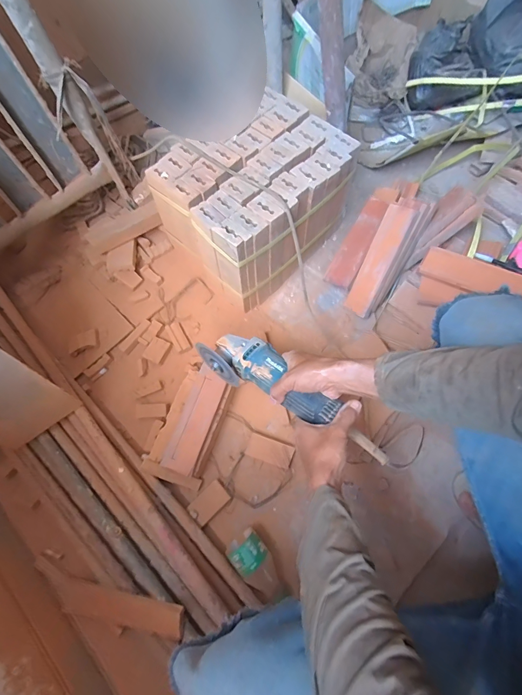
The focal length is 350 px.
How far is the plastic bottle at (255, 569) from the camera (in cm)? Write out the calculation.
Edges: (236, 539), (281, 599)
Real size: about 13.0 cm
Apparent size = sqrt((281 - 236)^2 + (599 - 539)^2) = 75 px
Distance from the camera = focal length * real size / apparent size = 350 * 13.0 / 75 = 60.7 cm
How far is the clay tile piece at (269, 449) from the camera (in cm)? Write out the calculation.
Edges: (247, 443), (292, 459)
Real size: about 9.6 cm
Apparent size = sqrt((292 - 247)^2 + (459 - 443)^2) = 48 px
Distance from the camera = focal length * real size / apparent size = 350 * 9.6 / 48 = 70.0 cm
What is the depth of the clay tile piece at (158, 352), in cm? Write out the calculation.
Edges: (163, 339), (151, 362)
Real size: about 5.9 cm
Apparent size = sqrt((163 - 151)^2 + (362 - 339)^2) = 26 px
Distance from the camera = focal length * real size / apparent size = 350 * 5.9 / 26 = 79.4 cm
